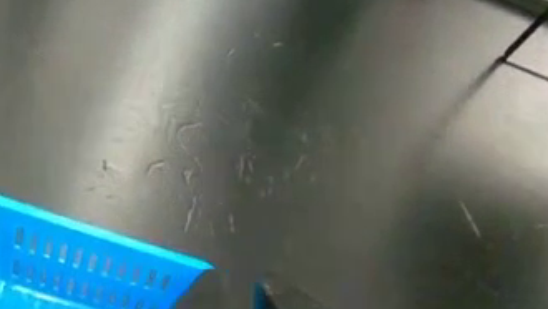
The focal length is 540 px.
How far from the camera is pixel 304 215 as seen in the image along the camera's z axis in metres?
0.356

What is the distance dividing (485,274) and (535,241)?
65 millimetres

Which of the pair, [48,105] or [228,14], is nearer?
[48,105]

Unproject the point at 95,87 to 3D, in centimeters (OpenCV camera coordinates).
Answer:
(-11.9, -4.5, 35.6)

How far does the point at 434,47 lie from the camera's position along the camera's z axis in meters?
0.536

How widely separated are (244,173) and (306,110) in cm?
8.6

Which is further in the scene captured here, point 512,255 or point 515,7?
point 515,7

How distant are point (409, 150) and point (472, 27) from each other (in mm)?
215

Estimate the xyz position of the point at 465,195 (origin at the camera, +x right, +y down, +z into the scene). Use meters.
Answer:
(0.141, 0.031, 0.425)

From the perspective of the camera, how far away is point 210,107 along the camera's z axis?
1.257ft

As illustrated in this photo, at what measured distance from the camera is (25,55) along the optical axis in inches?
13.80

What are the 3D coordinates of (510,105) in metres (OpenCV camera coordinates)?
(0.208, -0.042, 0.522)

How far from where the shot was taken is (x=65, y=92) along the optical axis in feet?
1.128

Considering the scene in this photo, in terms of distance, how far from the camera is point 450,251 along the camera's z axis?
15.12 inches

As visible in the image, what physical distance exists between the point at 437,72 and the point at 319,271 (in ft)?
0.840

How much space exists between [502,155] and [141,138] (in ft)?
0.976

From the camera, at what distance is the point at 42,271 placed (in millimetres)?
247

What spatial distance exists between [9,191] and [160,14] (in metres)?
0.198

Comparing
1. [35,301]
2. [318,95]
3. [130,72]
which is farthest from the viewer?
[318,95]

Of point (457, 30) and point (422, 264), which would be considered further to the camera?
point (457, 30)

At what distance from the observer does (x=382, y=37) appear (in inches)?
20.30

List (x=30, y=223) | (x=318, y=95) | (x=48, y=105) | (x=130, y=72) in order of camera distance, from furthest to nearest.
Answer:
1. (x=318, y=95)
2. (x=130, y=72)
3. (x=48, y=105)
4. (x=30, y=223)

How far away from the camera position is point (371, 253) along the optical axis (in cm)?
35.7
